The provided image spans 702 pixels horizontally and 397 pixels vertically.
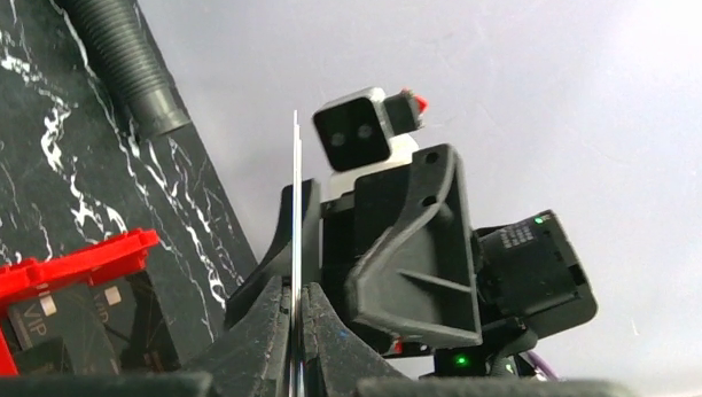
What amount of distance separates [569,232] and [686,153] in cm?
14.2

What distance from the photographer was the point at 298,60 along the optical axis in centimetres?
58.8

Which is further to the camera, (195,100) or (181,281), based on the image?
(195,100)

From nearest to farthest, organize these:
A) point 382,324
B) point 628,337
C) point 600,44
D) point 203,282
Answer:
point 382,324
point 203,282
point 600,44
point 628,337

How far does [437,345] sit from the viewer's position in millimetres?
211

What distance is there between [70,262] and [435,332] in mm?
180

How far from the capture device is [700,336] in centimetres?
64.6

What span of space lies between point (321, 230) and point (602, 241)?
0.460 metres

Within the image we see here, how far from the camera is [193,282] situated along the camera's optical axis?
0.479m

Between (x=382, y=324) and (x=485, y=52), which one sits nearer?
(x=382, y=324)

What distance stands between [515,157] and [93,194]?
0.452m

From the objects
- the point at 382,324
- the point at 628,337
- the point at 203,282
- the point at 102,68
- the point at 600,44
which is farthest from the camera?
the point at 628,337

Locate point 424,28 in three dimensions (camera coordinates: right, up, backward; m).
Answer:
(0.079, 0.185, -0.565)

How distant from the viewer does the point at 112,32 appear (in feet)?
1.414

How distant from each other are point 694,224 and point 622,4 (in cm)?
26.2

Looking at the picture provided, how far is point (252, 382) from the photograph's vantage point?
7.1 cm

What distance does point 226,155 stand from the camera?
626mm

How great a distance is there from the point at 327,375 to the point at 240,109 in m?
0.566

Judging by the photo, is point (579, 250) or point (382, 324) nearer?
point (382, 324)

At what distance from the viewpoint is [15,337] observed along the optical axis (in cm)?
26.1

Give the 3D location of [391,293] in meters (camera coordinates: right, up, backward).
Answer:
(0.015, -0.036, -0.188)

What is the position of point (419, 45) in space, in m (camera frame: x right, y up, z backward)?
(0.074, 0.169, -0.571)

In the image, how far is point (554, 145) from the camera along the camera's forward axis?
1.928 ft
